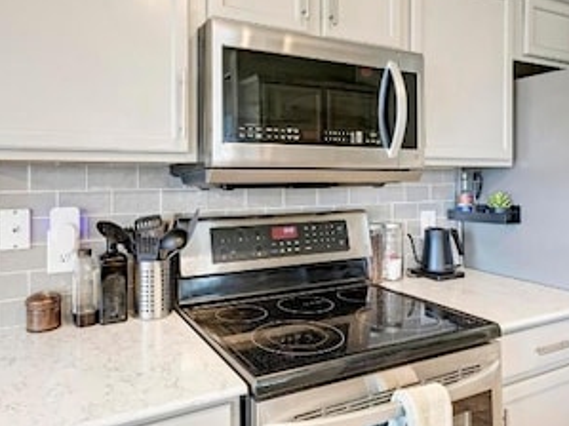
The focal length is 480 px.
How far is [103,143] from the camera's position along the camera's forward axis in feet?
3.99

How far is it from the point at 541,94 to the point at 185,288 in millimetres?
1560

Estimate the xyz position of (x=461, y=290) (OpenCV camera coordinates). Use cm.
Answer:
(65, 28, 188)

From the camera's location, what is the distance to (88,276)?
4.70 feet

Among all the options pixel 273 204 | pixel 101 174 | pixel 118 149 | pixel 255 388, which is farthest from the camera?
pixel 273 204

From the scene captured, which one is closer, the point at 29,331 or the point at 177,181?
the point at 29,331

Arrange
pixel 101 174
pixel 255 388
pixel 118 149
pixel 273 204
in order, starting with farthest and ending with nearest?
pixel 273 204, pixel 101 174, pixel 118 149, pixel 255 388

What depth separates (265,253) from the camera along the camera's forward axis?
5.52ft

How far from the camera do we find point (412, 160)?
1.66 metres

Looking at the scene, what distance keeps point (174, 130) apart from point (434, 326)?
0.92m

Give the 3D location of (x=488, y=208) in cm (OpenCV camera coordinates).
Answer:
(86, -3, 212)

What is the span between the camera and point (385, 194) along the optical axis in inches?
83.3

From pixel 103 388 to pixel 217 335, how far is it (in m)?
0.36

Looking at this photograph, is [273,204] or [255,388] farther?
[273,204]

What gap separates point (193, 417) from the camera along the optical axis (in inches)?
40.2

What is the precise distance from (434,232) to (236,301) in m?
0.91

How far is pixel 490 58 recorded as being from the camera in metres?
1.93

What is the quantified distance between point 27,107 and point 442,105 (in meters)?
1.44

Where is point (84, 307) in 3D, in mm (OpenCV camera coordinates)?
(-597, 273, 1413)

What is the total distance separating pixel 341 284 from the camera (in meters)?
1.86

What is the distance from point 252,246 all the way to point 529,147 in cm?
121

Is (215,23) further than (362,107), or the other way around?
(362,107)

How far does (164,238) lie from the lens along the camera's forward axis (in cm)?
148
